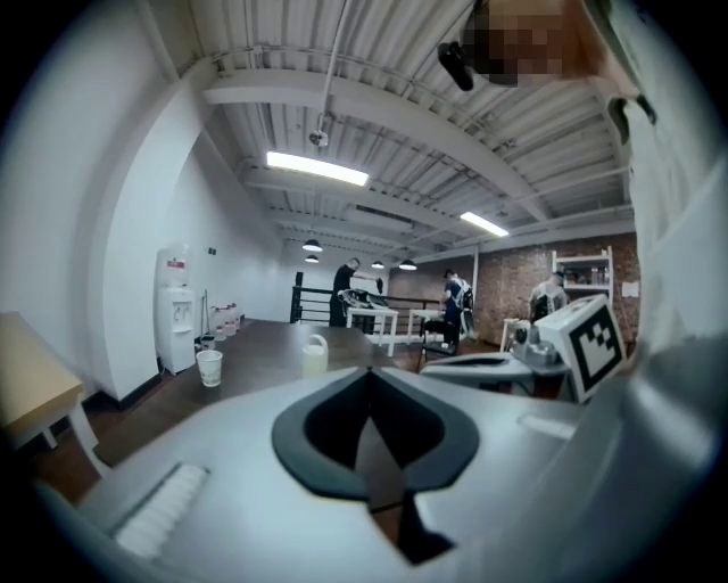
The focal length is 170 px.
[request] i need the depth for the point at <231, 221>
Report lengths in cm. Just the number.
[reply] 240
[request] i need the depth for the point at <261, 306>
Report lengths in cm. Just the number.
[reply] 462
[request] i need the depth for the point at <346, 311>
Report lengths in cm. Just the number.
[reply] 262
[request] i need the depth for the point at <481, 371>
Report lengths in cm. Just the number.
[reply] 12
